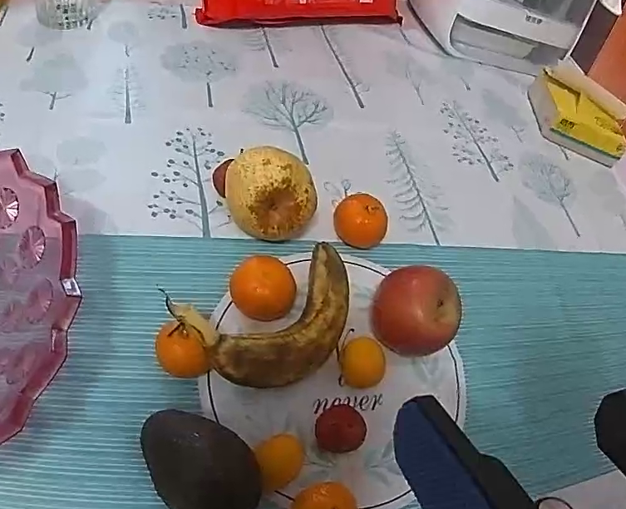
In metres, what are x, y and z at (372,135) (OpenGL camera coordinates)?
(0.065, 0.122, -0.523)

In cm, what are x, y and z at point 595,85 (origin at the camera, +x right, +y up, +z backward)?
(40.6, 22.2, -60.4)

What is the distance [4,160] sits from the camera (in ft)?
0.983

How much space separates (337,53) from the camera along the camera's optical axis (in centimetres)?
60.4

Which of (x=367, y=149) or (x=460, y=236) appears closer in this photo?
(x=460, y=236)

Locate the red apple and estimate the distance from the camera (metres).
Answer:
(416,309), 0.346 metres

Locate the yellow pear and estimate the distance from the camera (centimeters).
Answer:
(272,192), 35.9 centimeters

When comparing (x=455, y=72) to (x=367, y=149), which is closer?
(x=367, y=149)

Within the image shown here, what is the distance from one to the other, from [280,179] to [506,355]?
9.42 inches

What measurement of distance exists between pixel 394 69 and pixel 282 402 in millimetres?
454

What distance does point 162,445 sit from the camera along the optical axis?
0.258 m

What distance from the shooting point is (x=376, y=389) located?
0.359 metres

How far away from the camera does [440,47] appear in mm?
692

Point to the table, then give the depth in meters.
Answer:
[144,91], 0.476 meters

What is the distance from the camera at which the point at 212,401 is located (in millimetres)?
320

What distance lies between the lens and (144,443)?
26.4 centimetres

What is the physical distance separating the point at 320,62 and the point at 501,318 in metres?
0.352

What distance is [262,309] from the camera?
1.133 feet

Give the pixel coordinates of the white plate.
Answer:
[383, 454]

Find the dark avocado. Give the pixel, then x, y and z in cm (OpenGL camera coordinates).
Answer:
[198, 465], at (-5.6, -11.2, -24.9)

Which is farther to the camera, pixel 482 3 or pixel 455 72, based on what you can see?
pixel 455 72

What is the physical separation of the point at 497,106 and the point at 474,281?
1.013 ft

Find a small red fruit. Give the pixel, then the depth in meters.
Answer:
[339,427], 0.310 meters
